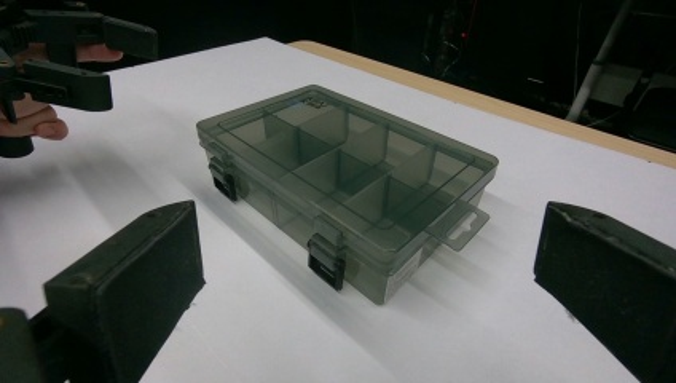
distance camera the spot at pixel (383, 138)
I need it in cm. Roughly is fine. 31 centimeters
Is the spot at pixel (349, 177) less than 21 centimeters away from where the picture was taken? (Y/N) N
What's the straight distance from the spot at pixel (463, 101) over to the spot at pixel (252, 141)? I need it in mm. 313 millimeters
